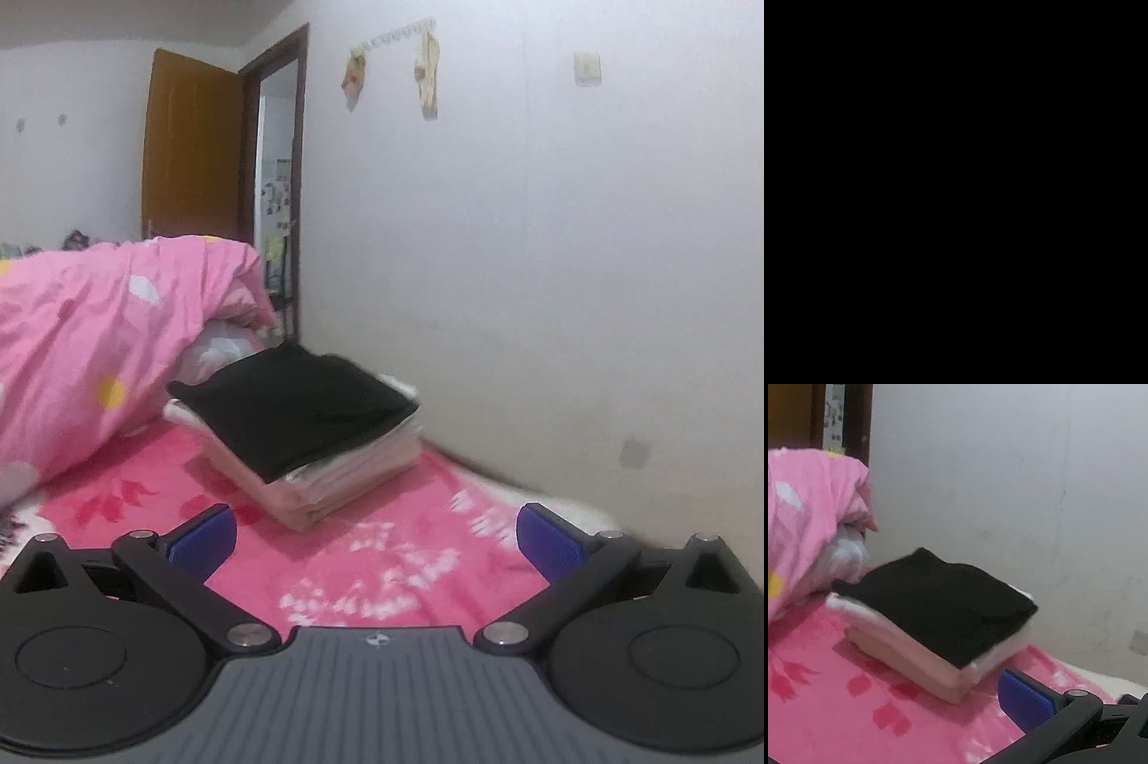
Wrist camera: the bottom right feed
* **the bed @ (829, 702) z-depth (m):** 0.46
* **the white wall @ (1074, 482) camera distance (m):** 1.21
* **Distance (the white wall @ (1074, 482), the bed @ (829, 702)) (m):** 1.08
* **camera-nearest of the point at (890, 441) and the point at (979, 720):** point at (979, 720)
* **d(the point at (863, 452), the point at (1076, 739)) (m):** 2.00
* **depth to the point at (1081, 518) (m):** 1.22
